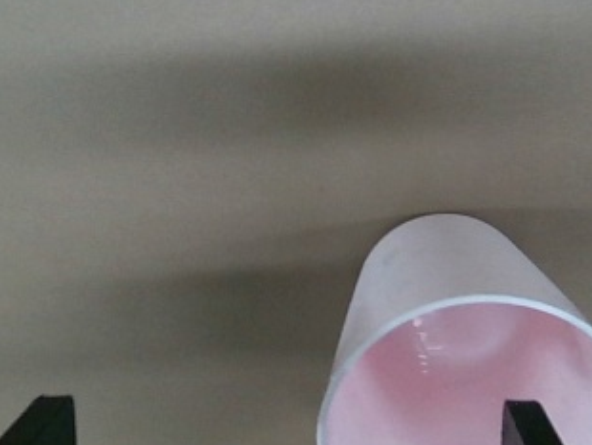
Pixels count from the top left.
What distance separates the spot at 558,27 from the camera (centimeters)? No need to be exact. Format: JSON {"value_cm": 22}
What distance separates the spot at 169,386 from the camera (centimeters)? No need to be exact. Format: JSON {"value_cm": 28}
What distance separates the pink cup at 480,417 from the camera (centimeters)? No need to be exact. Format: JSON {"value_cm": 24}
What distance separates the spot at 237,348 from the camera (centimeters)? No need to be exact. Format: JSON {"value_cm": 27}
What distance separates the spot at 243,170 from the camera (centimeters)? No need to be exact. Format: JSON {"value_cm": 25}
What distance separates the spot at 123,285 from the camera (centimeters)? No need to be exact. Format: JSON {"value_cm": 26}
